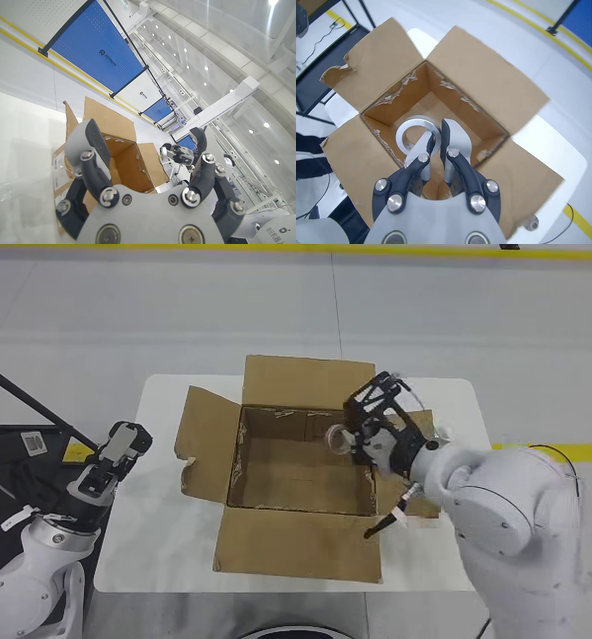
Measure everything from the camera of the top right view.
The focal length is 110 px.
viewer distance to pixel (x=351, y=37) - 2.7 feet
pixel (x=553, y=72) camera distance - 4.0 feet
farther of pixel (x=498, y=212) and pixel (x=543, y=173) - pixel (x=543, y=173)
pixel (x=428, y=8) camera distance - 4.8 feet
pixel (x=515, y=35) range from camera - 4.4 feet
